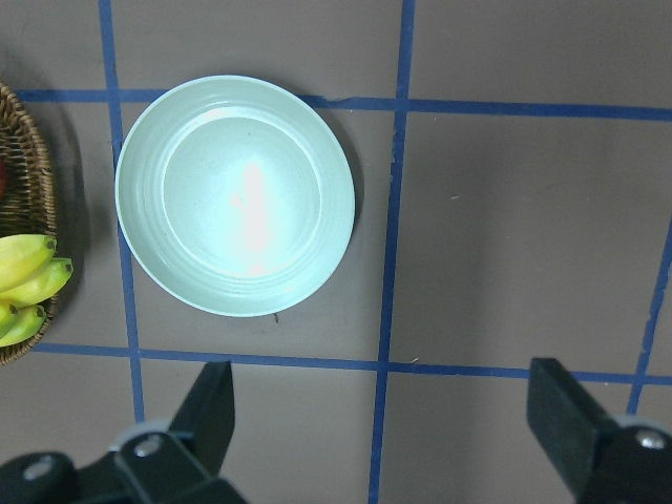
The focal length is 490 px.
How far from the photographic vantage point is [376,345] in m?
0.460

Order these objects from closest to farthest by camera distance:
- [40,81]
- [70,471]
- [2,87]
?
[70,471] < [2,87] < [40,81]

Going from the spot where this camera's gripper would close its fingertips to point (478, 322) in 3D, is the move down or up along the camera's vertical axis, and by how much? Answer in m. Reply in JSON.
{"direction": "down", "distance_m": 0.028}

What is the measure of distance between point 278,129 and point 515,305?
25.8cm

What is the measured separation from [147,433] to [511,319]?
15.53 inches

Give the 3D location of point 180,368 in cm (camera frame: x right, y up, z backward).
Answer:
(-15.9, -11.4, -47.4)

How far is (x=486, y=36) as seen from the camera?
0.382m

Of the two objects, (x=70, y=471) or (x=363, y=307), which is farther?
(x=363, y=307)

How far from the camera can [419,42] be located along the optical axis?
1.264 feet

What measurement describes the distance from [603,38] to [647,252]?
18.3 centimetres

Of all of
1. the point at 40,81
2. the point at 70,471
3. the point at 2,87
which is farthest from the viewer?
the point at 40,81

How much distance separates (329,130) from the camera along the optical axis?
1.256 feet

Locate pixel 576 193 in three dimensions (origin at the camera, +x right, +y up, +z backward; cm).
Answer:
(19.5, 4.8, -41.2)

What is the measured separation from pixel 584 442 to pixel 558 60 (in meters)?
0.353

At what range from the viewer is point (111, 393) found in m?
0.486

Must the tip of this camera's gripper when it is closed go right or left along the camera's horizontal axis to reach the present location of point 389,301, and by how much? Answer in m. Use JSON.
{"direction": "right", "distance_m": 0.029}

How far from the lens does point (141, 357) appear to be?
0.473m

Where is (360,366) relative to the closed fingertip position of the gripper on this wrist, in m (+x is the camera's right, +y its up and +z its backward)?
(0.004, -0.072, -0.307)

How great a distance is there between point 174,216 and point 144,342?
13.3 cm

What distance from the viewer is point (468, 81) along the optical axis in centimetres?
39.1

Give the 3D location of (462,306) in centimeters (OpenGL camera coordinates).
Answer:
(10.7, -5.0, -44.5)

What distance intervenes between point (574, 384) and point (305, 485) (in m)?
0.448

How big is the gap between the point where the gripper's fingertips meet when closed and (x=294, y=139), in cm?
28.0

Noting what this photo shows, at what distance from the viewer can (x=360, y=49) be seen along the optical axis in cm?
38.8

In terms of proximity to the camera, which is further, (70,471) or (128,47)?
(128,47)

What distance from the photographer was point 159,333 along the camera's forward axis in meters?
0.465

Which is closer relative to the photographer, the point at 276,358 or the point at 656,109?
the point at 656,109
